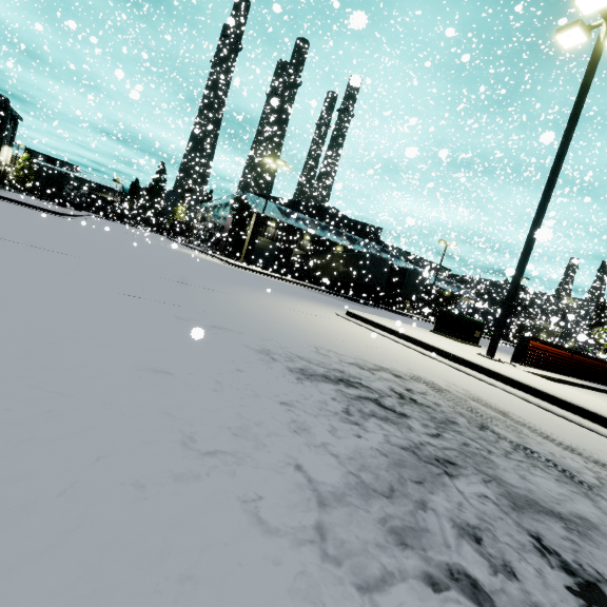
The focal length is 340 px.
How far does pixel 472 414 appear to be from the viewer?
13.2ft

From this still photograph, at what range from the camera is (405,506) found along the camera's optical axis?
1795 mm

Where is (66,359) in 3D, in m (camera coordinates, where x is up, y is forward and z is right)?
(-0.38, 2.28, -1.59)

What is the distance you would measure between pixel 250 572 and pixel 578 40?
14974 millimetres

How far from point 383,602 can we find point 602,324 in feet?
296

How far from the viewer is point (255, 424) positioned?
2.16m

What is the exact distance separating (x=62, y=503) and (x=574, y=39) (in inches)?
597

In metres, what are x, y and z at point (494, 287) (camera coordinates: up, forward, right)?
(2.98, 61.26, 34.86)

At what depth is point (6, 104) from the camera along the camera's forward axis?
64285mm

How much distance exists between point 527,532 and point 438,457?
69 centimetres

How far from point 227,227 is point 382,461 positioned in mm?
44358

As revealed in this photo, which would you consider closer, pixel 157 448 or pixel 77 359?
pixel 157 448

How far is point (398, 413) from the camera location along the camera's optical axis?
127 inches

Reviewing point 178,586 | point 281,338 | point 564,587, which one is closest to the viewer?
point 178,586

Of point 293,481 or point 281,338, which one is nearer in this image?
point 293,481

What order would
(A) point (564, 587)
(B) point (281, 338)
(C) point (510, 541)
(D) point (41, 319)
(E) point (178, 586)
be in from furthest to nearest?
(B) point (281, 338) → (D) point (41, 319) → (C) point (510, 541) → (A) point (564, 587) → (E) point (178, 586)

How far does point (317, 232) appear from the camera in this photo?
1512 inches

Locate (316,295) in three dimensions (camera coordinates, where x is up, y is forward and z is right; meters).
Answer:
(0.50, 21.40, 0.85)

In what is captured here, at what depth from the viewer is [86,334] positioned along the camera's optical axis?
112 inches

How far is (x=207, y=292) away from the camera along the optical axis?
7.60m

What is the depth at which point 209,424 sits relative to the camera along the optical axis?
6.57 feet

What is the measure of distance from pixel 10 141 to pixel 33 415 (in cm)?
10266
